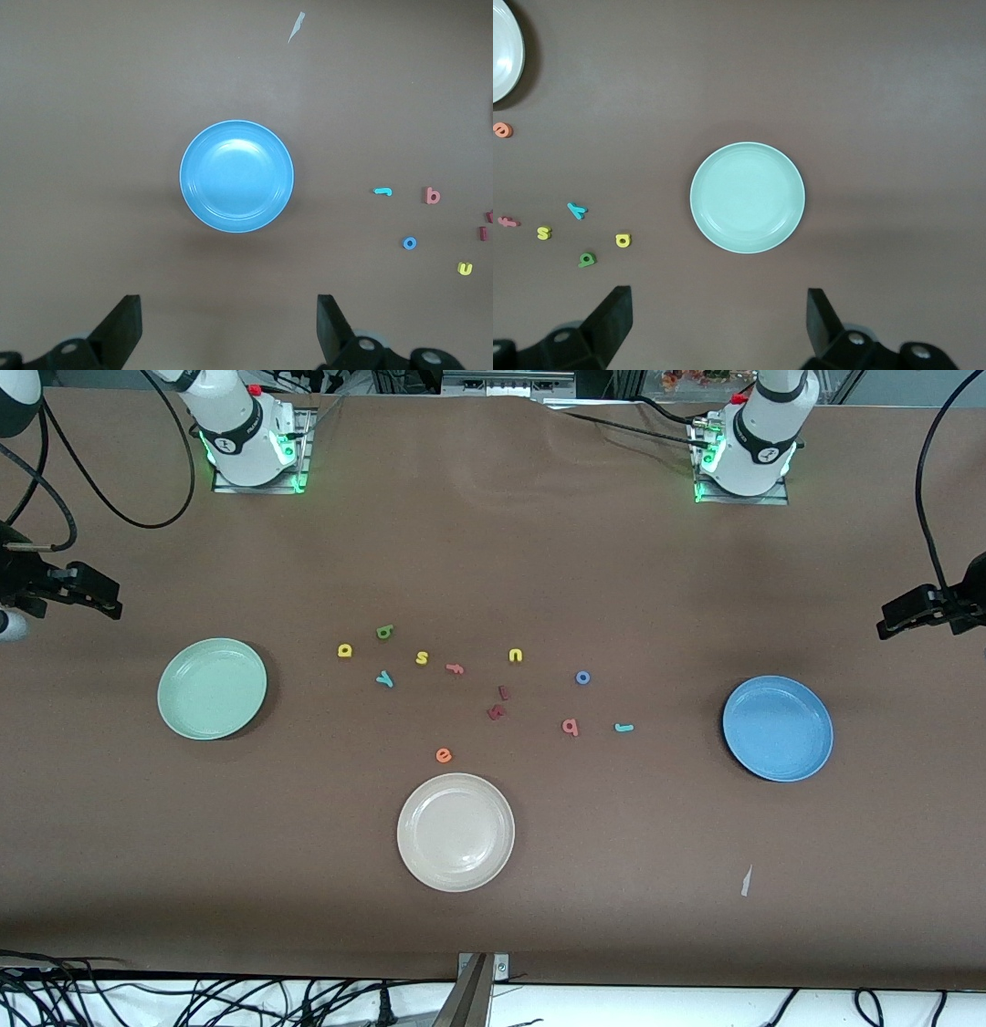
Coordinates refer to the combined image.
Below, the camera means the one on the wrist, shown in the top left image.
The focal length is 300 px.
Let's figure out how wide the blue plate at (235, 176) is. Measure in m. Digits only. Answer: 0.199
Quick one: depth of the blue plate at (235, 176) (m)? Digits only. Answer: 0.536
